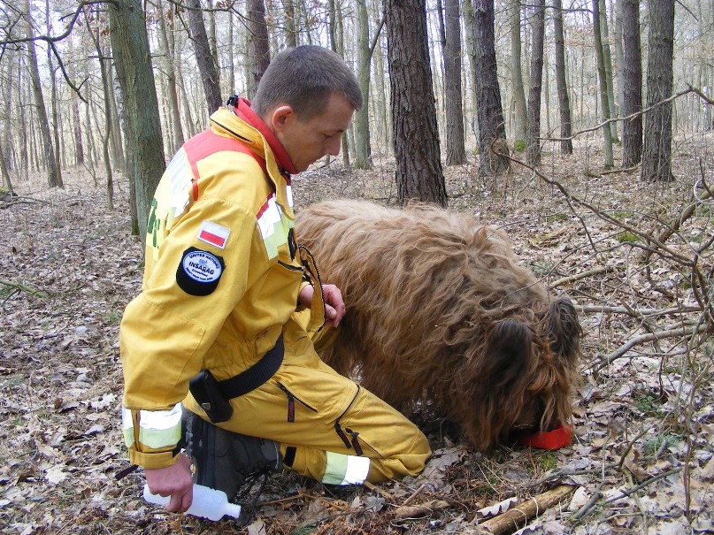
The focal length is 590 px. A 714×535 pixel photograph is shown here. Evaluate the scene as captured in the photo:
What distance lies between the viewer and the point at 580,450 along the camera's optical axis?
3.11 m

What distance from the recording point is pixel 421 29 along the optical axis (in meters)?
6.34

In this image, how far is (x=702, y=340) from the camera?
2660 millimetres

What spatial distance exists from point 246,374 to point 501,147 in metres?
2.02

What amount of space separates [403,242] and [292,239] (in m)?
0.90

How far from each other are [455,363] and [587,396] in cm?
95

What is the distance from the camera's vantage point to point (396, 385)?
3576 millimetres

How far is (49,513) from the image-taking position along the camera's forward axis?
10.6 ft

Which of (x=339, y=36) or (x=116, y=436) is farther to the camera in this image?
(x=339, y=36)

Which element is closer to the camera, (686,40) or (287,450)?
(287,450)

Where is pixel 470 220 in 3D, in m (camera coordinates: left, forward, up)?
(-0.72, 3.74, 0.30)

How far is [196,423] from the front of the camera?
307cm

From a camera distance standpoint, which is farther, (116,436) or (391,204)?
(391,204)

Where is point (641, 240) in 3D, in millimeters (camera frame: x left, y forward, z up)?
(-1919, 3950, 185)

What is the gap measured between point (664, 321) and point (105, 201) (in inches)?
605

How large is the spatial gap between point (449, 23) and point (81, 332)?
14.1 metres

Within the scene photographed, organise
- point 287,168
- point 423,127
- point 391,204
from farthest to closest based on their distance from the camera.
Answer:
point 391,204 > point 423,127 > point 287,168

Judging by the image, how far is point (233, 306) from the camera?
2.32 m

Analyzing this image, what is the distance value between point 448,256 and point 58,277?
6.49 metres

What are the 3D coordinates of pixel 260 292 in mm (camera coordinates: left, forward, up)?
(451, 2736, -116)

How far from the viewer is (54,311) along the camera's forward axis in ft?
21.7

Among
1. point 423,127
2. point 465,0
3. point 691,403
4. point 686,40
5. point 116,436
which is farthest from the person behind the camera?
point 686,40

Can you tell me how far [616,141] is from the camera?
1911cm
